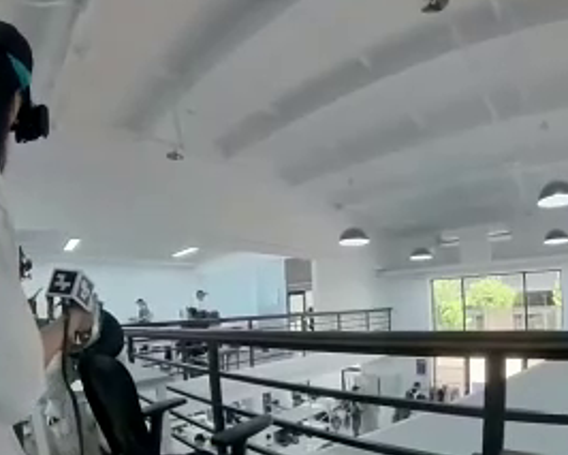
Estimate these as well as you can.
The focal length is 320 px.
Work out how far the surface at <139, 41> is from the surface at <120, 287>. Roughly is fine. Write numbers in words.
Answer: four hundred fifty-seven centimetres
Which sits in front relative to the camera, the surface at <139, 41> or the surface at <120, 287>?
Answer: the surface at <139, 41>
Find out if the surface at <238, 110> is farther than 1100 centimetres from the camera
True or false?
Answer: false
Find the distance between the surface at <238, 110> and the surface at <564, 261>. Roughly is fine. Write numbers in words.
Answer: six hundred sixty-seven centimetres
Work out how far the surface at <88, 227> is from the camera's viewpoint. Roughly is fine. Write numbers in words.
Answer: five hundred thirty-five centimetres
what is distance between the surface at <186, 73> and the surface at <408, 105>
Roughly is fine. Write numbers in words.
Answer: two hundred ninety-nine centimetres
